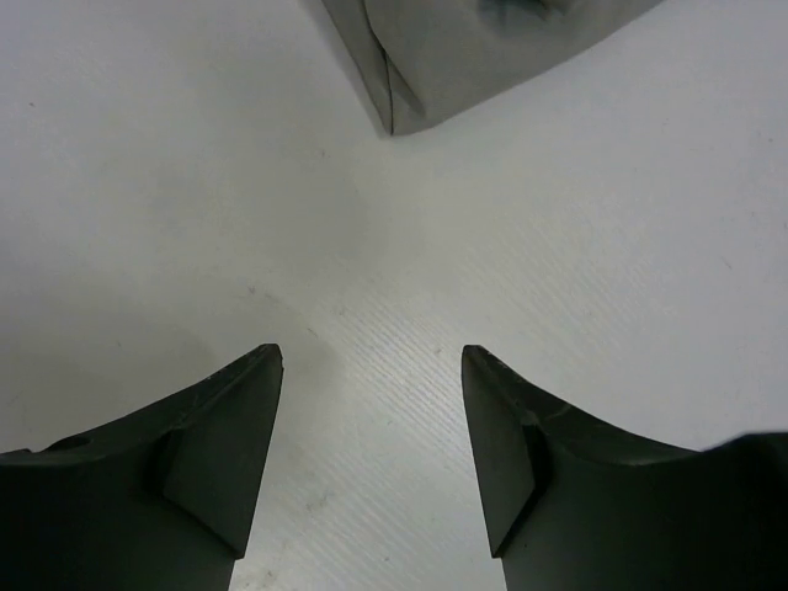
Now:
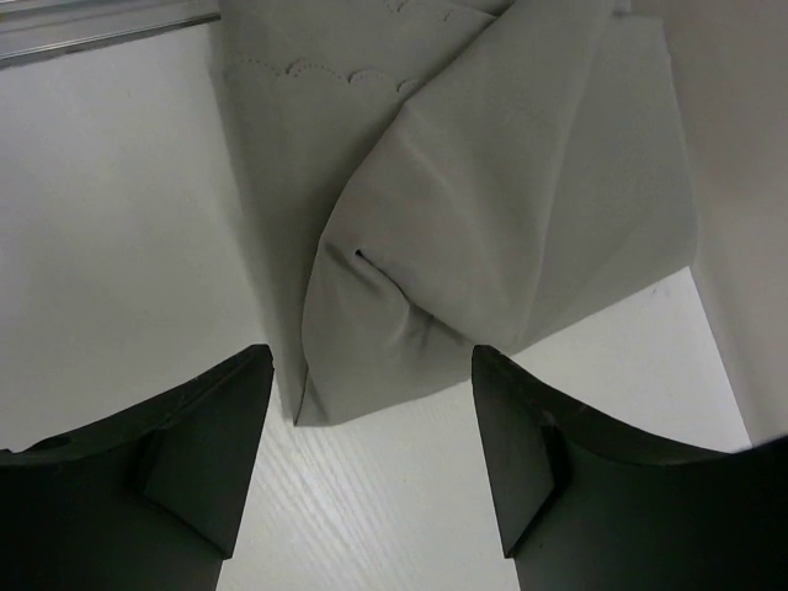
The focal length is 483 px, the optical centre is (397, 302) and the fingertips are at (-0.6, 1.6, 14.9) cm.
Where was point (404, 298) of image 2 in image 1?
out of view
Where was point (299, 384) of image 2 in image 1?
[383, 88]
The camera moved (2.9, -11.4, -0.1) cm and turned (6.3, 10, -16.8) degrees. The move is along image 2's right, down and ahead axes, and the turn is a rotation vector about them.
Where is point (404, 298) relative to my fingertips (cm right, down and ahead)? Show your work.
Same point in image 1: out of view, so can't triangulate
Depth ≈ 23.2 cm
Right of the camera = (x − centre x) × depth / focal length = (404 − 397) × 23.2 / 483 = 0.3 cm
Down from the camera = (y − centre y) × depth / focal length = (298 − 302) × 23.2 / 483 = -0.2 cm
From the fingertips = (right, down, depth) − fingertips = (0.3, -0.2, 23.2) − (-0.6, 1.6, 14.9) = (0.9, -1.8, 8.3) cm
Would the fingertips close on that exact spot? no
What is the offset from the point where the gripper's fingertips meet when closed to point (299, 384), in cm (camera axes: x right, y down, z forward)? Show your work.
Same point in image 1: (383, 88)
Lens distortion: small
With the camera's turn undone = (383, 88) rotated by (-6.3, -10, 16.8) degrees = (354, 139)
Disparity in y = 139 − 384 = -245 px
Pixels from centre = 139 − 302 = -163 px
Depth = (focal length × move down − pixels from centre × move ahead) / disparity = (483 × (-11.4) − (-163) × (-0.1)) / (-245) = (-5506.2 − 16.3) / (-245) = -5522.5 / (-245) = 22.5 cm
Right of the camera = (x − centre x) × depth / focal length = (299 − 397) × 22.5 / 483 = -4.6 cm
Down from the camera = (y − centre y) × depth / focal length = (384 − 302) × 22.5 / 483 = 3.8 cm
From the fingertips = (right, down, depth) − fingertips = (-4.6, 3.8, 22.5) − (-0.6, 1.6, 14.9) = (-4.0, 2.2, 7.6) cm
Would the fingertips close on that exact spot? no
